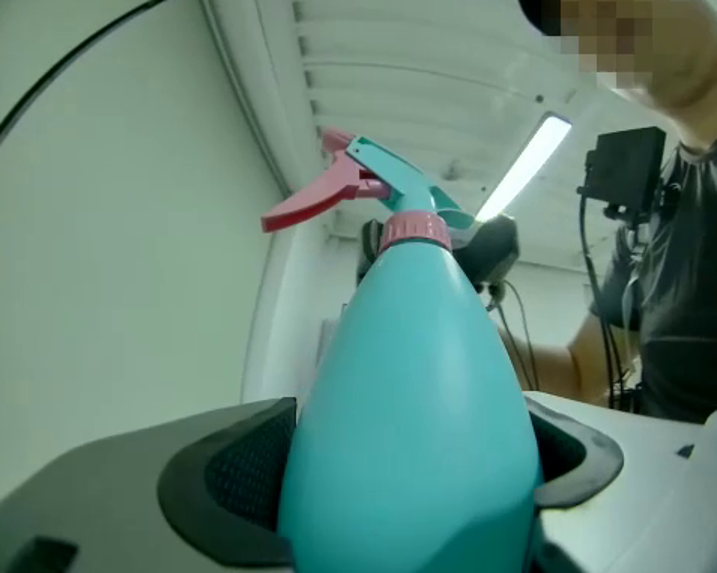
Tell me the distance from the viewpoint to point <555, 315>.
A. 2.53 m
B. 4.37 m
A
What's the distance to point <349, 217> from the camera position?
A. 3.07 m
B. 6.26 m
C. 26.07 m
D. 12.77 m
A
0.032 m — is point <349, 417> closer than that to the camera?
A. Yes
B. No
B
Find the depth of point <562, 316>.
A. 1.23 m
B. 10.54 m
C. 2.51 m
D. 5.15 m
C
How far does point <323, 310> lie from the point of view of this shot?
A. 2.88 m
B. 1.50 m
A
Which is the more faraway one, point <241, 151> or point <286, 322>?
A. point <286, 322>
B. point <241, 151>
A
